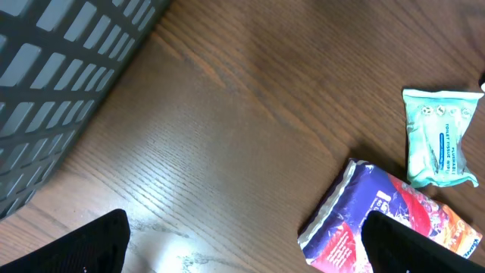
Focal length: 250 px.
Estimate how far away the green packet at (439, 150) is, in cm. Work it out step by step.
Physical span ≈ 11.6 cm
Edges: (438, 185), (443, 91)
Span in the image = sqrt((443 - 438)^2 + (185 - 91)^2) = 94 px
Distance from the camera = focal length * physical span / span in the image = 250 * 11.6 / 94 = 30.9 cm
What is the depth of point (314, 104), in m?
0.309
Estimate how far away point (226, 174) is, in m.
0.309
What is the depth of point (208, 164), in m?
0.306
